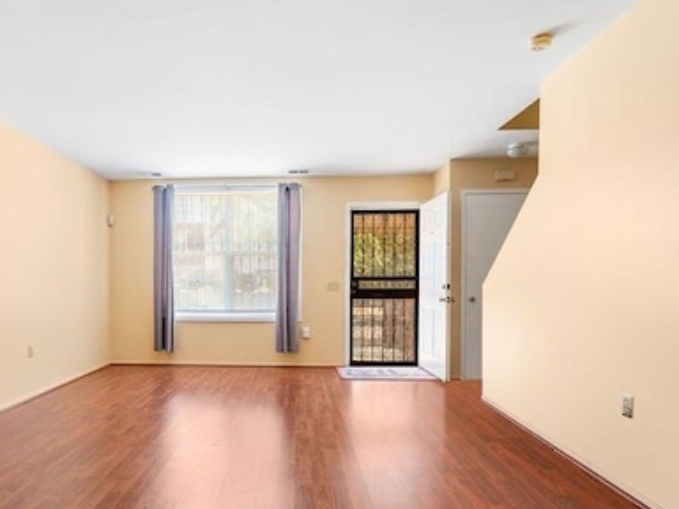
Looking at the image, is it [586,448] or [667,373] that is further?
[586,448]

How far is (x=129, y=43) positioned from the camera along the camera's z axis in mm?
2495

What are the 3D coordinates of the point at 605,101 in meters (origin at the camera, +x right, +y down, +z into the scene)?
(1.40, -0.82, 2.84)

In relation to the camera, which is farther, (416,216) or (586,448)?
(416,216)

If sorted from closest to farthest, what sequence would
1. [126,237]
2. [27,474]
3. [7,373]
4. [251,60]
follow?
1. [27,474]
2. [251,60]
3. [7,373]
4. [126,237]

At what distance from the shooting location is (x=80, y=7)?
2.15m

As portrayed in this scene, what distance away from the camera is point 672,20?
241 cm

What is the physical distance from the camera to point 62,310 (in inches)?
172

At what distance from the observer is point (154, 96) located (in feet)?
10.5

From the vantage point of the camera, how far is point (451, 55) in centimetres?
299

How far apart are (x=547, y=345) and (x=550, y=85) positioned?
1.73m

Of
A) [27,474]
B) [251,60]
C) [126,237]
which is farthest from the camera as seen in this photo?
[126,237]

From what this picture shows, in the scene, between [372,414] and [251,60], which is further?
[372,414]

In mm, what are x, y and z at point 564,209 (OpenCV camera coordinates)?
(1376, -267, 3196)

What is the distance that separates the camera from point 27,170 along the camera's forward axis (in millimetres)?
3830

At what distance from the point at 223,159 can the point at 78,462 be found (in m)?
3.43

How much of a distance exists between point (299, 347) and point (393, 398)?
5.68ft

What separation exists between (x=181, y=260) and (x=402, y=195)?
9.78ft

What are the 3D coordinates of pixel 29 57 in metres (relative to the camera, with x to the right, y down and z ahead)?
(-1.88, -1.19, 2.54)

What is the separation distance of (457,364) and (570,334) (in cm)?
241

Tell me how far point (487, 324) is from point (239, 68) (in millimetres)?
2963

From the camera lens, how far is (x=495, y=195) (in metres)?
5.41

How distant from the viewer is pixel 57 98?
3124 mm
